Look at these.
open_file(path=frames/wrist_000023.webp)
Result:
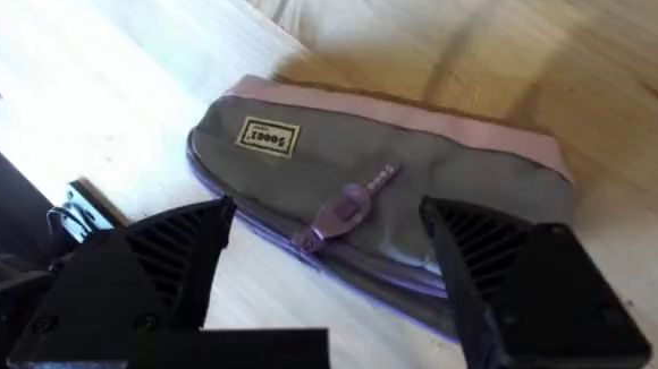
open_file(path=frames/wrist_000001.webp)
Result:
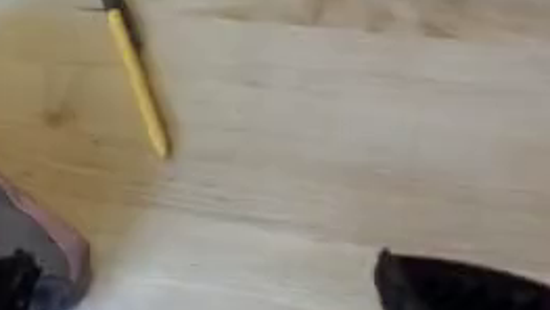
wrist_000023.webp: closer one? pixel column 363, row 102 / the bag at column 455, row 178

the bag at column 455, row 178

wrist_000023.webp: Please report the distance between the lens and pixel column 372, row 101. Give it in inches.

9.7 inches

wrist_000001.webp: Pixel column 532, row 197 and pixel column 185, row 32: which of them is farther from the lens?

pixel column 185, row 32

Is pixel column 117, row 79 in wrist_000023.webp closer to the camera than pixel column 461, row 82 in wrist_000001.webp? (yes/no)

yes

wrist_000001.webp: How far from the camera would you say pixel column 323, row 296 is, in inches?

17.3 inches

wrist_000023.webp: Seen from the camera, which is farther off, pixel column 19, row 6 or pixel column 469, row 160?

pixel column 19, row 6

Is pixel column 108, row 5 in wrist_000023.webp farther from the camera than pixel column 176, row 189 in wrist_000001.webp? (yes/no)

no

